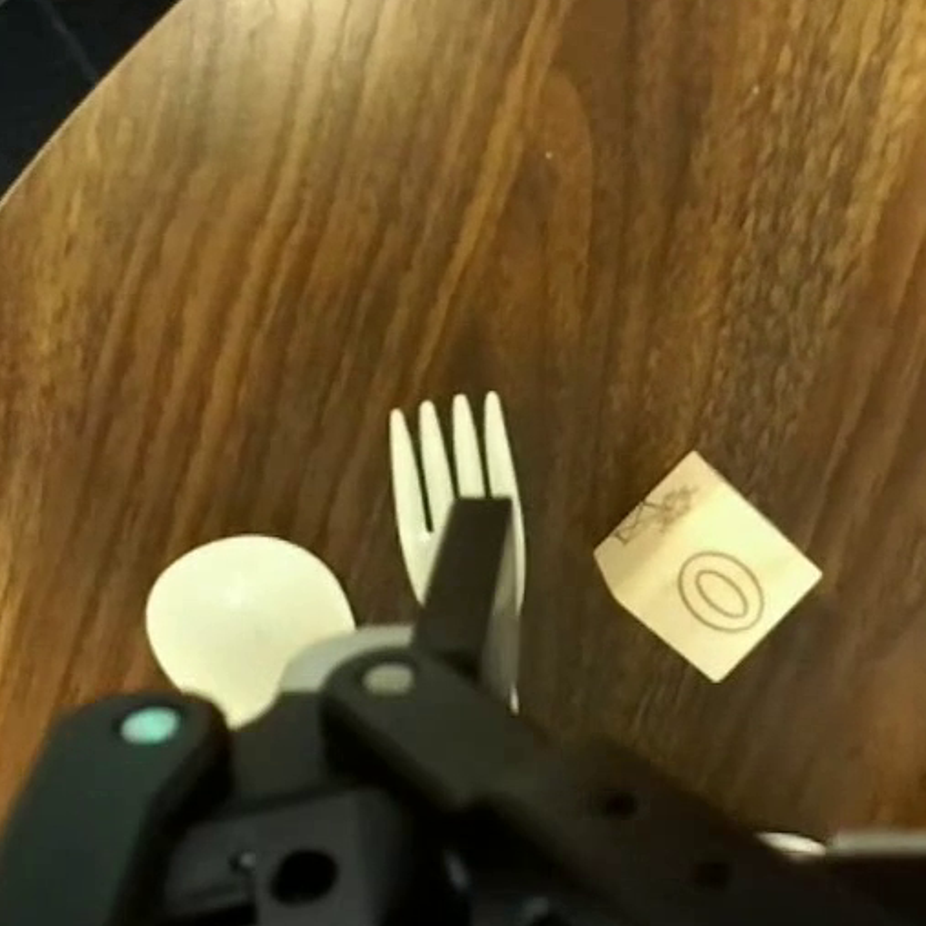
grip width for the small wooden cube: 3.6cm
